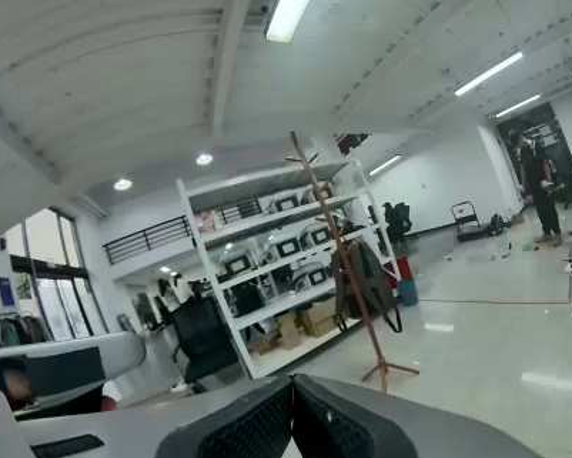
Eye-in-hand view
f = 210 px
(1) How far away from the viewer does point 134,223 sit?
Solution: Maybe 613.3 cm.
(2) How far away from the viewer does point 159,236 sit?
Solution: Maybe 637.7 cm.
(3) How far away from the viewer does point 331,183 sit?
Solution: Maybe 291.5 cm.
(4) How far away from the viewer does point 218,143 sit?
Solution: Maybe 254.7 cm.
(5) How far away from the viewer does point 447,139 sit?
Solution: Maybe 420.9 cm.
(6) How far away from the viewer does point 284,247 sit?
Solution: Maybe 202.6 cm.
